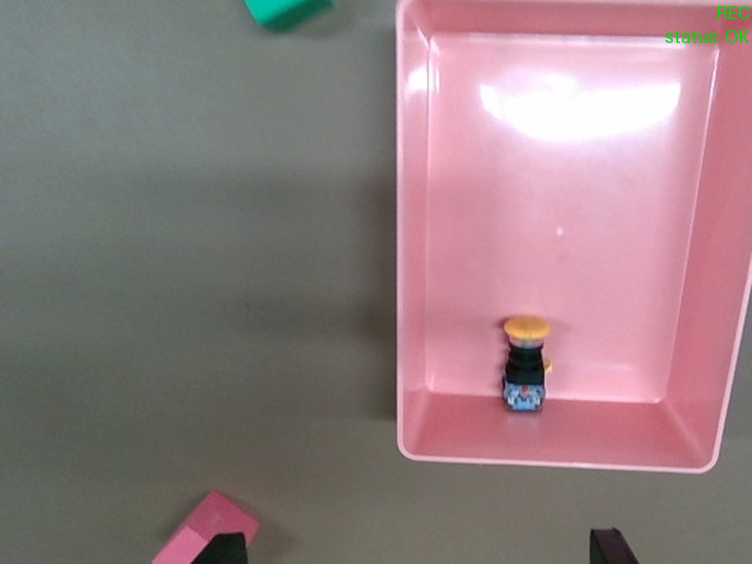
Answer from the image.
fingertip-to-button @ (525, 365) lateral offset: 7.1 centimetres right.
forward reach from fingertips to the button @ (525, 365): 33.2 centimetres.
